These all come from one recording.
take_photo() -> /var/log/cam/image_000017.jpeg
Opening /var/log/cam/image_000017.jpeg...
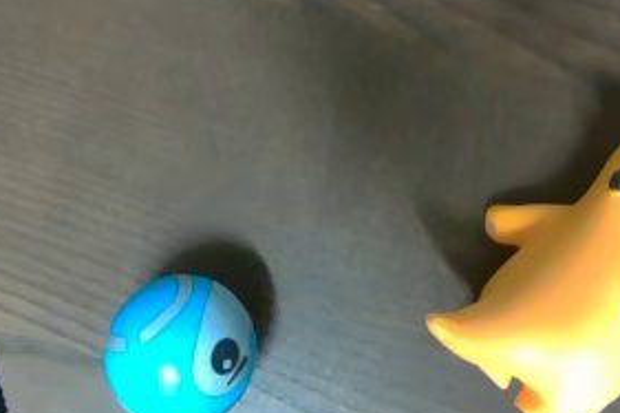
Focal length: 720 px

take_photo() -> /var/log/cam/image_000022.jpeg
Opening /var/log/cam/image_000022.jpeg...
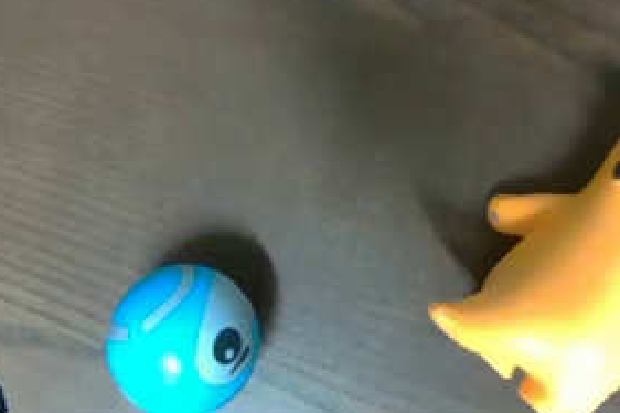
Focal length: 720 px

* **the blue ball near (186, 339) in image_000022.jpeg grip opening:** 57mm
